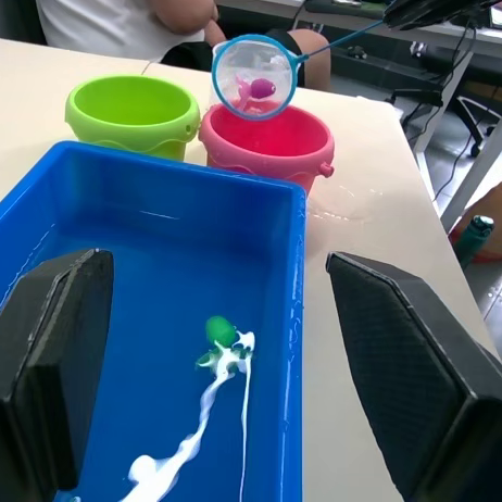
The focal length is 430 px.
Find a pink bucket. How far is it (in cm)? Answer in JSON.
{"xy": [289, 146], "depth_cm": 37.8}
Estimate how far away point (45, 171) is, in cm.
28.8
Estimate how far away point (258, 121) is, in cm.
37.5
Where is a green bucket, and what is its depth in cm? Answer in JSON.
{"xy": [105, 102], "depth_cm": 38.7}
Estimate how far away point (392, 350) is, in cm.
7.0
